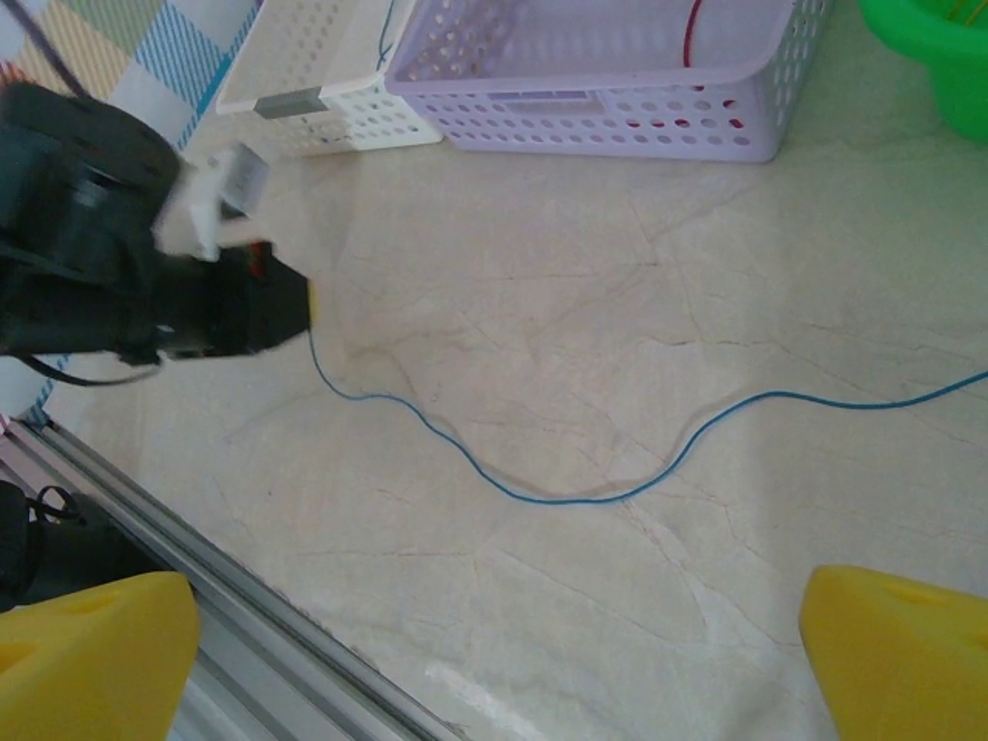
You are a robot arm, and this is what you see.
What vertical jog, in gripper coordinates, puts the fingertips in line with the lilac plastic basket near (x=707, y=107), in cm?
up: 5.8
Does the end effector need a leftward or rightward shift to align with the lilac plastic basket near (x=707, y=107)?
right
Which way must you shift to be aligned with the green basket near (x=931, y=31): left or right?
right
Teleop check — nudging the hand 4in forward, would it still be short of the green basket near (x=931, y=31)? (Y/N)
Y
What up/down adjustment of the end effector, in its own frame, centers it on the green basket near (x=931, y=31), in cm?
up: 8.7
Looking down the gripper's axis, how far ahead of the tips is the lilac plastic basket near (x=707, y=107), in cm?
27.0
